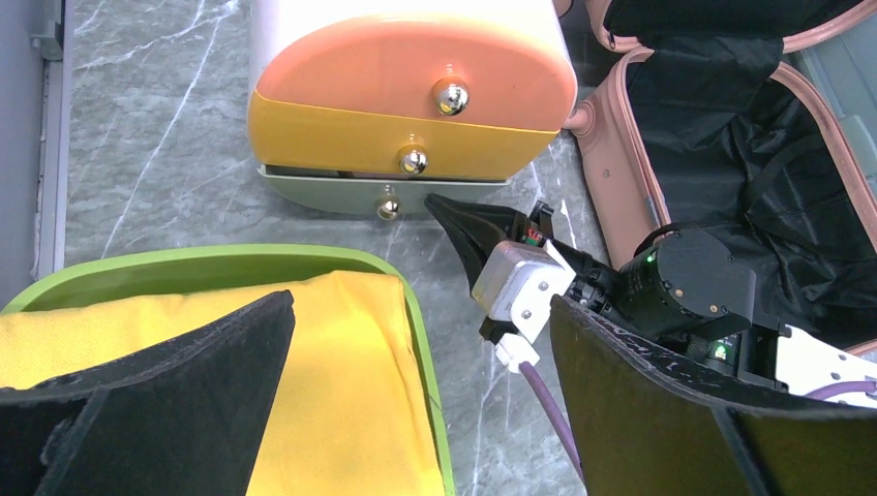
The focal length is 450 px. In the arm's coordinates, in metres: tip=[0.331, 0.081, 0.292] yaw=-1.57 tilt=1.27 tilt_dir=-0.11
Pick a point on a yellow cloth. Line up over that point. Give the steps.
Yellow cloth: pixel (349, 434)
Spot straight below the gripper: (336, 365)
Gap right in the image ≈ 0.012 m
Gap up in the image ≈ -0.046 m
Image right, in the arm's axes = (cos(yaw), sin(yaw)) = (cos(-1.57), sin(-1.57)) = (0.001, -1.000)
Image up, in the arm's axes = (-sin(yaw), cos(yaw)) = (1.000, 0.001)
Move = gap right · image right + gap up · image up = 0.012 · (0.001, -1.000) + (-0.046) · (1.000, 0.001) = (-0.046, -0.012) m
New position = tip + move = (0.331, 0.081) + (-0.046, -0.012) = (0.285, 0.069) m
Distance to move = √((-0.046)² + (-0.012)²) = 0.048 m
Lined up before the move (within 0.02 m)? 0.048 ≥ 0.02, so no
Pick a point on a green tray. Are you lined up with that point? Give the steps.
Green tray: pixel (181, 271)
Spot straight below the gripper: (336, 365)
Gap right in the image ≈ -0.114 m
Gap up in the image ≈ 0.060 m
Image right, in the arm's axes = (cos(yaw), sin(yaw)) = (cos(-1.57), sin(-1.57)) = (0.001, -1.000)
Image up, in the arm's axes = (-sin(yaw), cos(yaw)) = (1.000, 0.001)
Move = gap right · image right + gap up · image up = -0.114 · (0.001, -1.000) + 0.060 · (1.000, 0.001) = (0.060, 0.114) m
New position = tip + move = (0.331, 0.081) + (0.060, 0.114) = (0.391, 0.195) m
Distance to move = √(0.060² + 0.114²) = 0.129 m
Lined up (within 0.02 m)? 0.129 ≥ 0.02, so no
